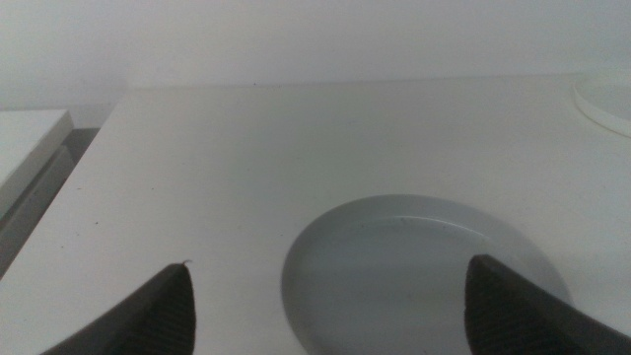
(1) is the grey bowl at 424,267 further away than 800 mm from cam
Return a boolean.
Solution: false
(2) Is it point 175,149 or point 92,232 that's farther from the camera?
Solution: Looks like point 175,149.
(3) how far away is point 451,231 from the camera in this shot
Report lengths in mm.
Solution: About 352 mm from the camera.
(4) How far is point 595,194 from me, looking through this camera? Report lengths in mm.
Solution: Depth: 393 mm.
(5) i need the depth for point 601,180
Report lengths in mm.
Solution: Close to 410 mm.
